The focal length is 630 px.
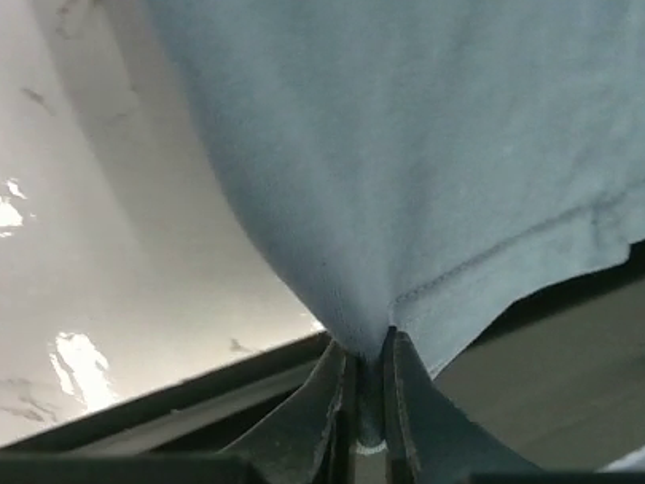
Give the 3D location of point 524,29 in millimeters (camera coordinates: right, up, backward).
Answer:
(45, 47, -138)

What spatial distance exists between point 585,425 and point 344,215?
0.589ft

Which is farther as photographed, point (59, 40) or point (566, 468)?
point (566, 468)

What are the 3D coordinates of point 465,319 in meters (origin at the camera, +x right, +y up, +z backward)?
(0.040, -0.022, -0.171)

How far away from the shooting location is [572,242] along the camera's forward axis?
18.0 centimetres

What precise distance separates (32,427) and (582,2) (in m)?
0.167

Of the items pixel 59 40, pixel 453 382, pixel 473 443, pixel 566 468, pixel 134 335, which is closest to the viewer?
pixel 473 443

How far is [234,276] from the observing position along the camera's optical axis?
15.6 centimetres

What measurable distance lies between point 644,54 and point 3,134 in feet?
0.496

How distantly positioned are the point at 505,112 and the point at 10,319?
121 millimetres

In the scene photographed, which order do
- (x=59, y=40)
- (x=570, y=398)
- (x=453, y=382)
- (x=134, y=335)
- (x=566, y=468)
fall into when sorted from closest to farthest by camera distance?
(x=59, y=40)
(x=134, y=335)
(x=453, y=382)
(x=570, y=398)
(x=566, y=468)

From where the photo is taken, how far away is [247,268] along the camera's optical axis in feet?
0.514

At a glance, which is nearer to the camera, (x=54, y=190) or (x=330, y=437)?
(x=330, y=437)

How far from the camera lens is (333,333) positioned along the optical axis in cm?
14.3

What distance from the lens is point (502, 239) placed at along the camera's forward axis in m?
0.167

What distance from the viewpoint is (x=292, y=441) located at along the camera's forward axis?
0.084 meters

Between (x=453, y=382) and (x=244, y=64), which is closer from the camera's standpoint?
(x=244, y=64)

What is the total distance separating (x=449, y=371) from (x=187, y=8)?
0.139 meters

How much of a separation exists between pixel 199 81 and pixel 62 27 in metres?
0.025

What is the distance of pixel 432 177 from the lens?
0.480 ft

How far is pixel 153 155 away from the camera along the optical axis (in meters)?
0.134

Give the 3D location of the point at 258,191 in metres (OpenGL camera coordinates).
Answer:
(-0.013, 0.010, -0.132)

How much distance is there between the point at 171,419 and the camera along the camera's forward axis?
0.565ft
